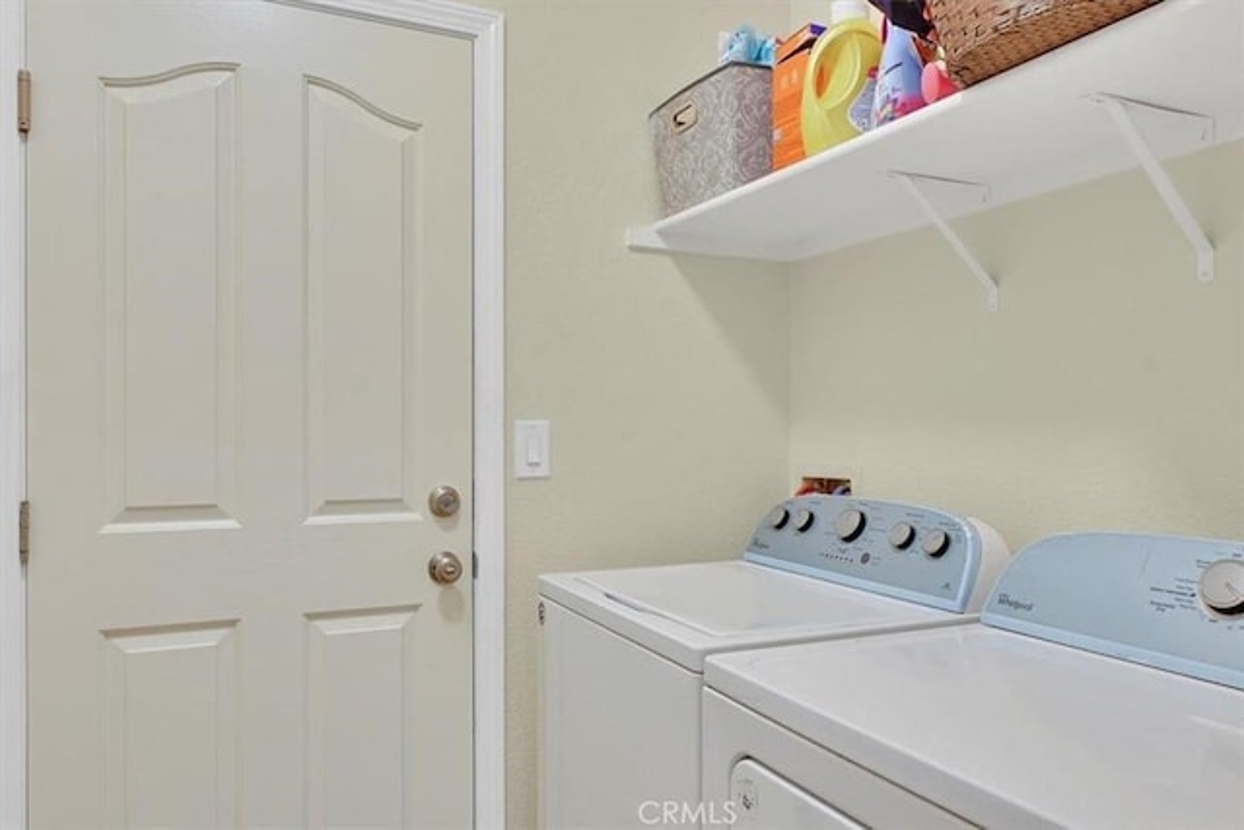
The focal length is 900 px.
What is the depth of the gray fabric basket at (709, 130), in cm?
174.0
